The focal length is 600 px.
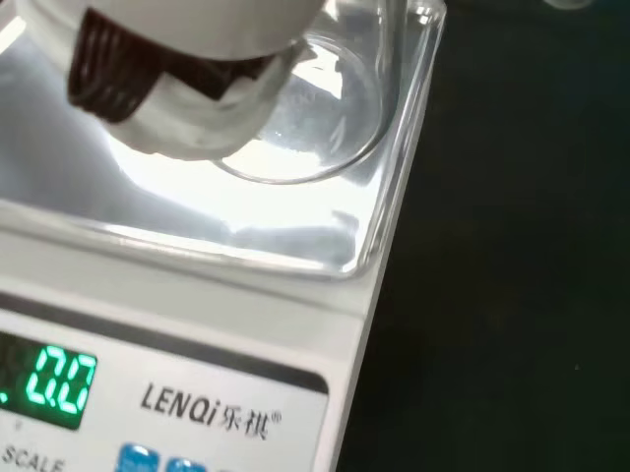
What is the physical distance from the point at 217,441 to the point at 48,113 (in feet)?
0.462

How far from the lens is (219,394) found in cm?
19.0

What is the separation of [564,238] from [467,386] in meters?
0.094

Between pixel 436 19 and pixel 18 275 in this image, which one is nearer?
pixel 18 275

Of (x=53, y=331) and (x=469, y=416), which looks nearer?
(x=53, y=331)

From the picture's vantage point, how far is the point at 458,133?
32.7 centimetres

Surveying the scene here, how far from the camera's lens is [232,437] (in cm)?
18.5

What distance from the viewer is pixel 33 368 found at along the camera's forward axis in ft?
0.640

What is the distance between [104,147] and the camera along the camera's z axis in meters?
0.226

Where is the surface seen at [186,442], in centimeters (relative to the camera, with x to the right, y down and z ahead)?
(-4.0, 6.3, 18.5)

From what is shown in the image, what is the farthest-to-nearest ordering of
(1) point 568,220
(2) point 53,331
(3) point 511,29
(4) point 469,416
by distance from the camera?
(3) point 511,29
(1) point 568,220
(4) point 469,416
(2) point 53,331

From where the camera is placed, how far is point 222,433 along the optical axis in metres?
0.185

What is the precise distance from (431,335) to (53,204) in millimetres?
158

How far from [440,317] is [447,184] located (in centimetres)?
7.7

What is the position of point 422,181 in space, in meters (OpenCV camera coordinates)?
(0.054, -0.029, 0.308)

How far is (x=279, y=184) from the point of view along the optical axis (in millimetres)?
219

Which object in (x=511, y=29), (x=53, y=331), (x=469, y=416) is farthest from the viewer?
(x=511, y=29)

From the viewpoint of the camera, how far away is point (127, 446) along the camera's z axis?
0.605ft

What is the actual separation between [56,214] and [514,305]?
0.624ft

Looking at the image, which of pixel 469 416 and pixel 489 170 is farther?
pixel 489 170

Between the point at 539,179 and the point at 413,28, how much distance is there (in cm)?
10.6

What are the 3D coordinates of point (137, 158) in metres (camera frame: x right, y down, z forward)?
(-0.067, -0.029, 0.224)

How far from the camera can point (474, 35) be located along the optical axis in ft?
1.229
